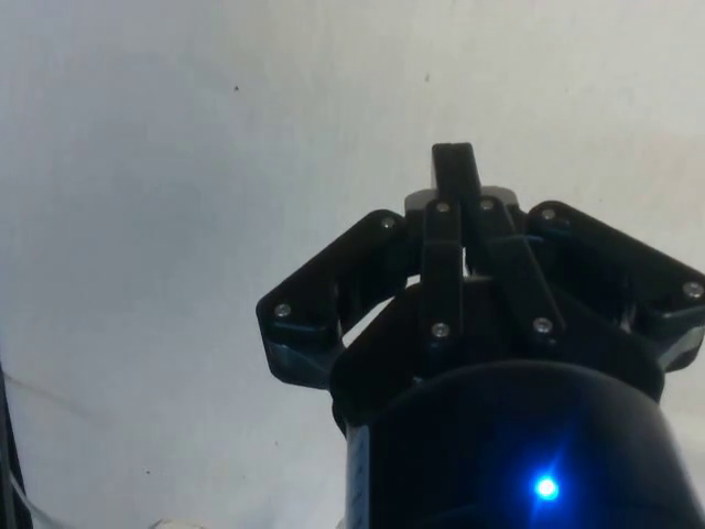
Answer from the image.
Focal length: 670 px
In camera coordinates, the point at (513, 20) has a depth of 39 centimetres.
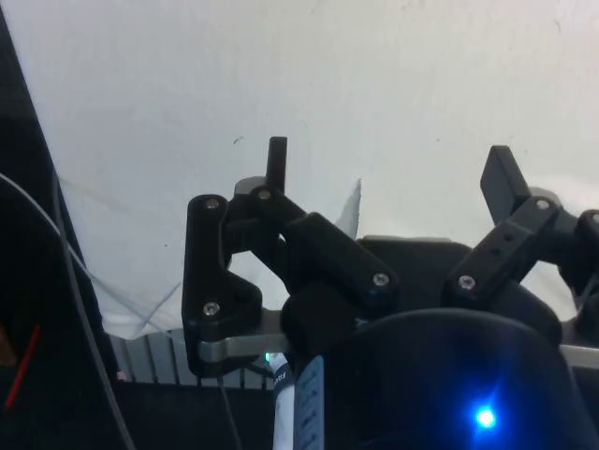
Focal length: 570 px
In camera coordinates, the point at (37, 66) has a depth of 60 centimetres.
